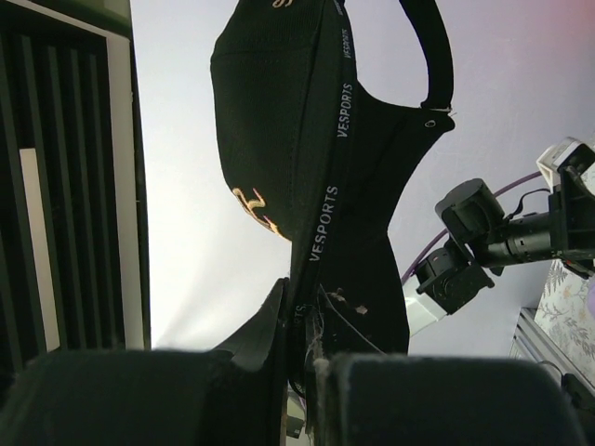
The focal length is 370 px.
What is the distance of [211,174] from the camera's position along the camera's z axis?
2.754ft

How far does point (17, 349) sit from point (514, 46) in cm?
239.6

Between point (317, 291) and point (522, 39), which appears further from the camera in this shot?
point (522, 39)

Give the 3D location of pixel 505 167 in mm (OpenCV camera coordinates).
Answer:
(422, -123, 745)

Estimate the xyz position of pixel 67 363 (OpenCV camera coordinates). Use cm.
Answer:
(-2.2, 1.3, 3.3)

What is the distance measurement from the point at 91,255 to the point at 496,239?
7.740ft

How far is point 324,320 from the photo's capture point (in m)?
0.09

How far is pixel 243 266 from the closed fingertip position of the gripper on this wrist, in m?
0.77

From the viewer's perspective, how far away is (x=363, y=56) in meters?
0.72

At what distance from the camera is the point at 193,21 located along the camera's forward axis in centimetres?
73.8

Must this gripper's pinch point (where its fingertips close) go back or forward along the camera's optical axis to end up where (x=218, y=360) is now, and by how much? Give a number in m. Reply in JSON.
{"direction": "back", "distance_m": 0.116}

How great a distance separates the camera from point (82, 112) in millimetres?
1979

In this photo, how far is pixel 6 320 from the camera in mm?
1738

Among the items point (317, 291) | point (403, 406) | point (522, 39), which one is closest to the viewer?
point (403, 406)

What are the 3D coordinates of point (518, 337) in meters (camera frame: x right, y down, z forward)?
(0.502, 0.255, 0.831)

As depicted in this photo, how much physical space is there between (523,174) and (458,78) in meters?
0.24

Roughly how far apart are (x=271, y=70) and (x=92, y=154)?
231.3 cm

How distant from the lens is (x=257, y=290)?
3.014 feet

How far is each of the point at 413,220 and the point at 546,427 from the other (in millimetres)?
809

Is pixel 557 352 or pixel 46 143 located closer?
pixel 557 352

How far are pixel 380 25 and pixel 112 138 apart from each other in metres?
2.09

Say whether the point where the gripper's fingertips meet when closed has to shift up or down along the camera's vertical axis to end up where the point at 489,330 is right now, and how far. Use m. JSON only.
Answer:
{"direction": "down", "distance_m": 0.227}

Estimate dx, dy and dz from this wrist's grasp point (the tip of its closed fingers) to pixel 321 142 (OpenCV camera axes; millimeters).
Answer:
(7, -45, -37)

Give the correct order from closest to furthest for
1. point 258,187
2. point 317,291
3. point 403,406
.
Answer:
point 403,406, point 317,291, point 258,187

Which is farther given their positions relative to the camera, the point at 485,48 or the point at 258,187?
the point at 485,48

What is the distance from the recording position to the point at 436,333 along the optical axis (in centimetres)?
87.5

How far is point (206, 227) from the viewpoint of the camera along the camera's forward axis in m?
0.88
